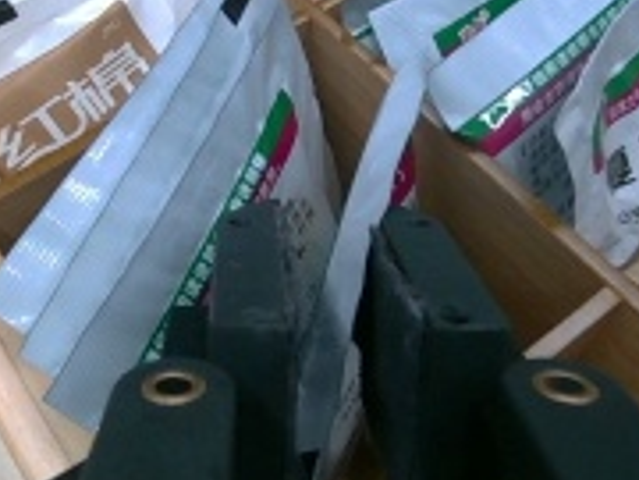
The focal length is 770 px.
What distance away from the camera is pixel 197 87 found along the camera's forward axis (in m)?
0.112

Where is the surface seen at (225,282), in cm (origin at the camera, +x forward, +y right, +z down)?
(8.1, -1.0, 0.4)

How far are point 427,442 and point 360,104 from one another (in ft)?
0.237

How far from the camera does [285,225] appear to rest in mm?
107

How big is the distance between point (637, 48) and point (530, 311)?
1.79 inches

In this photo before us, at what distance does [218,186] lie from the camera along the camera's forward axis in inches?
4.36

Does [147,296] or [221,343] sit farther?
[147,296]

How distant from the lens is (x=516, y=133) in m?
0.122

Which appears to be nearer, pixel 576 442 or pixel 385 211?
pixel 576 442

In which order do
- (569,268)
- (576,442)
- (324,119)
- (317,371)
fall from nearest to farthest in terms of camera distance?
(576,442) < (317,371) < (569,268) < (324,119)

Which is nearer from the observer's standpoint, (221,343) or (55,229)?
(221,343)

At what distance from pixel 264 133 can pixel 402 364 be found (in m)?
0.050

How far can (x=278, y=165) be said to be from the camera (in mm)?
119

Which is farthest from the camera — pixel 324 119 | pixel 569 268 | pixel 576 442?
pixel 324 119

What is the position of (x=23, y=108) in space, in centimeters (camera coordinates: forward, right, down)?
(15.6, -6.2, -2.8)

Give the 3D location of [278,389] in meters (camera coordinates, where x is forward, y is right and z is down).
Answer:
(0.075, -0.004, 0.014)

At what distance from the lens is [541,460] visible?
63 millimetres

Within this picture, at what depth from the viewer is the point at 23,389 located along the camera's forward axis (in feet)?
0.339

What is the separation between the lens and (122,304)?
9.8cm

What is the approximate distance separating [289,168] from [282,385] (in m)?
0.053

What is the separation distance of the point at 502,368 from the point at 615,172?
69 mm

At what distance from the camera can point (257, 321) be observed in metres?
0.074

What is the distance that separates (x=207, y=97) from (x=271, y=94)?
0.011 m
